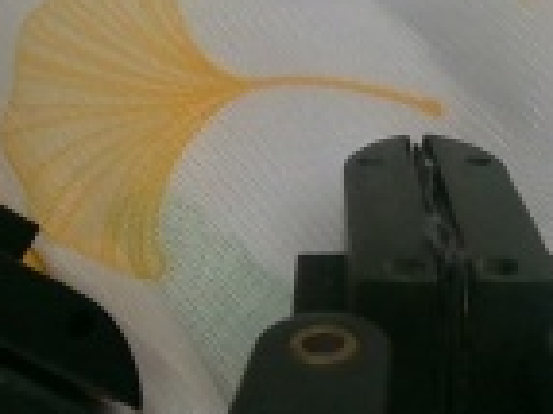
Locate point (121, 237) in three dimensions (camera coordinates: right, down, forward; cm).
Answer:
(-2.1, 0.4, 11.7)

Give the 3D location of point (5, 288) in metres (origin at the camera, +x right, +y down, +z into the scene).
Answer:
(-0.027, 0.008, 0.087)

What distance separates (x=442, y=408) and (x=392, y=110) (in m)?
0.060

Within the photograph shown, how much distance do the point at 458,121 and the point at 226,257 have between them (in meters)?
0.037

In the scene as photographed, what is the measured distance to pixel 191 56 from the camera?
4.98 inches

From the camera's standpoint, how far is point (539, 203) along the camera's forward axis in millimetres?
108

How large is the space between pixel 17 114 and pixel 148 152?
0.022 meters

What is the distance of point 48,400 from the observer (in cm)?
8.7

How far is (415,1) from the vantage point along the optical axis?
4.85 inches

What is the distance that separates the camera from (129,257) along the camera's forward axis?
11.6 centimetres

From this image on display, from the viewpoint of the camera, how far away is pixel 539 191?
0.356 feet

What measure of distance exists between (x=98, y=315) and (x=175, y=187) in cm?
3.2

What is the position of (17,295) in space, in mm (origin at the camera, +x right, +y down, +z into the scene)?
(-26, 9, 87)

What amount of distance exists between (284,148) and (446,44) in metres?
0.028

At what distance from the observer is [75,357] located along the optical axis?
89 millimetres

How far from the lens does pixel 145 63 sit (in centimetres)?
12.8

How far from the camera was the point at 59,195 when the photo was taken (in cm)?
12.2
